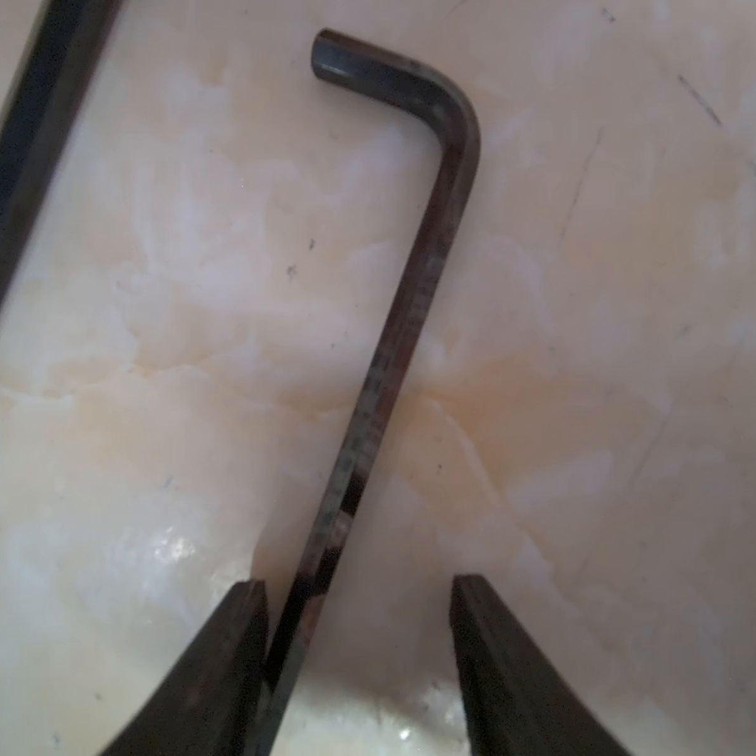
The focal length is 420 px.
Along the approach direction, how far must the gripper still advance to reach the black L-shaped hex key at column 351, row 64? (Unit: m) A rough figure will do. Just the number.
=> 0.04
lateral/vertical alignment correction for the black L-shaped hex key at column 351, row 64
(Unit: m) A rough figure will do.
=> left 0.00 and up 0.10
